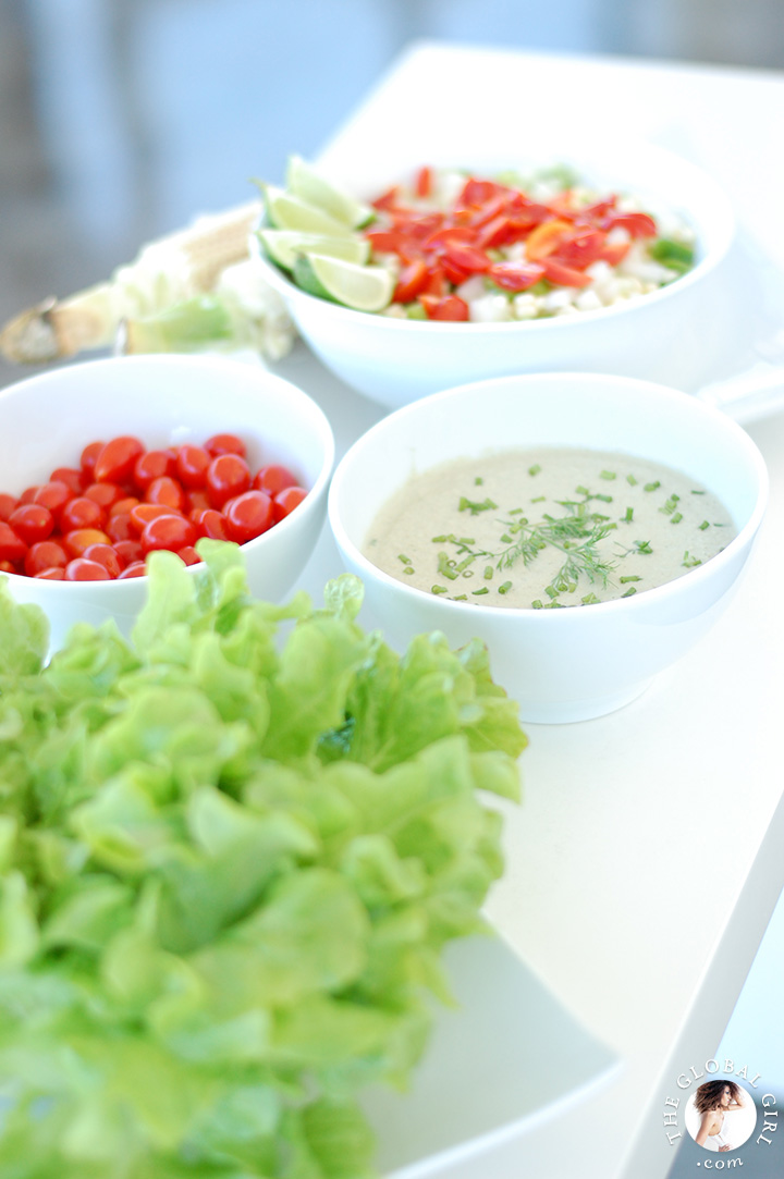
(1) In this photo, does the spot at pixel <774, 772> lie less than 46 centimetres from the point the shot was taken from?
Solution: no
(2) What depth does the camera see the creamy beige dressing at pixel <547, 529> at, in centimetres? No need to be exact. Just the number.
Solution: 78
(3) I'd like the distance from the camera to the white bowl of creamy dressing at pixel <562, 606>. (in centimetres) No need to be exact. Just the number.
Solution: 74
(4) In three-dimensional space, how far apart are the white porcelain bowl at pixel <538, 341> and the white bowl of creamy dressing at pixel <562, 606>, in centimetres? No need to be exact. Just the number.
Solution: 17
(5) does the spot at pixel <360, 998> sit closer to the lens than the large white bowl of corn salad at pixel <500, 268> does
Solution: yes
(6) If you measured straight from the lime wedge at pixel <310, 244> to the creamy beige dressing at pixel <547, 529> with a ruler, what would you get, in centimetres? No need to be exact. Just the number.
Solution: 24
(7) Roughly how far is the large white bowl of corn salad at pixel <500, 268> from the spot at pixel <201, 891> in the actual scene, in centimetres? No need to be exact. Just the number.
Solution: 43
